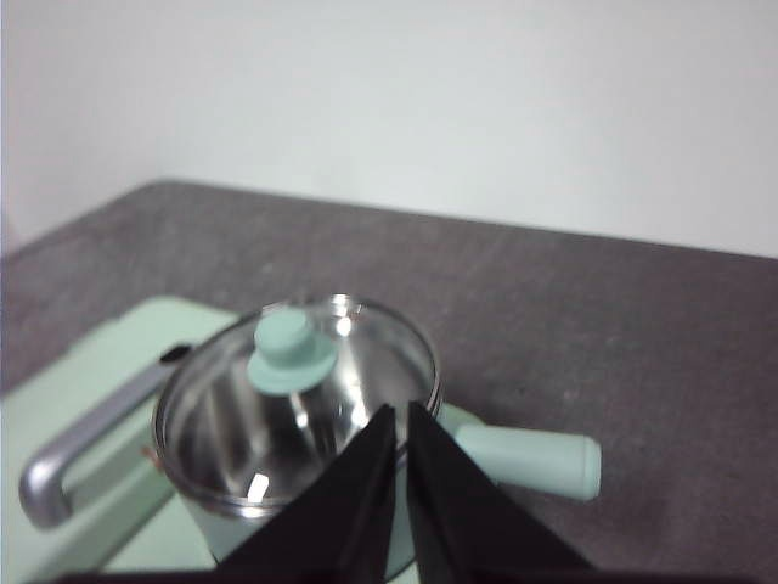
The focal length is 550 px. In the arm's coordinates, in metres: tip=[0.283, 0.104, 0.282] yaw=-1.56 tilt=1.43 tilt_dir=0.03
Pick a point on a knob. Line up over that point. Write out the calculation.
Knob: at (289, 348)
Spot straight below the gripper: below the picture
Error right in the picture: about -0.067 m
Error up in the picture: about 0.138 m
Picture right, in the arm's axes = (cos(yaw), sin(yaw)) = (cos(-1.56), sin(-1.56)) = (0.011, -1.000)
Picture up, in the arm's axes = (-sin(yaw), cos(yaw)) = (1.000, 0.011)
Move = error right * picture right + error up * picture up = -0.067 * (0.011, -1.000) + 0.138 * (1.000, 0.011) = (0.137, 0.069) m
Target = tip + move = (0.283, 0.104) + (0.137, 0.069) = (0.420, 0.173) m
Distance to move = sqrt(0.137^2 + 0.069^2) = 0.153 m
Lined up to begin with (within 0.02 m)? 0.153 >= 0.02, so no
